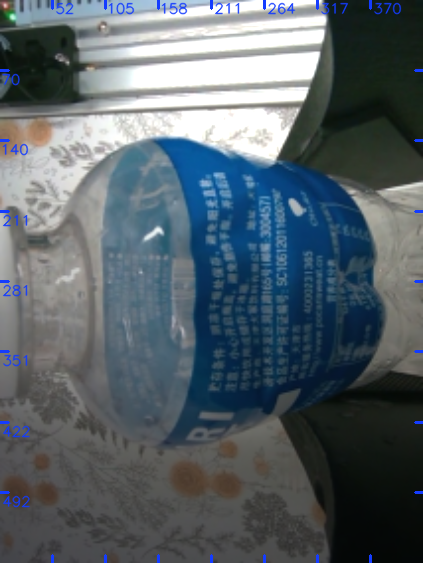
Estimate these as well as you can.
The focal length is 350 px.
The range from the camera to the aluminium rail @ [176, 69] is three hundred twenty-five millimetres.
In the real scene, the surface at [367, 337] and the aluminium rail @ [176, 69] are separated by three hundred forty-two millimetres, point to point.
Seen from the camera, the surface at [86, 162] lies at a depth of three hundred fifty-one millimetres.
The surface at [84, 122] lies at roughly three hundred forty-eight millimetres from the camera.
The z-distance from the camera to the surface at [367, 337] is sixty-six millimetres.
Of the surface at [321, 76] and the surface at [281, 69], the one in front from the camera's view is the surface at [321, 76].
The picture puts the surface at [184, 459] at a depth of three hundred fifty-eight millimetres.
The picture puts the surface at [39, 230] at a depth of three hundred sixty-nine millimetres.
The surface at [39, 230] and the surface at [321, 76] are three hundred sixty-two millimetres apart.
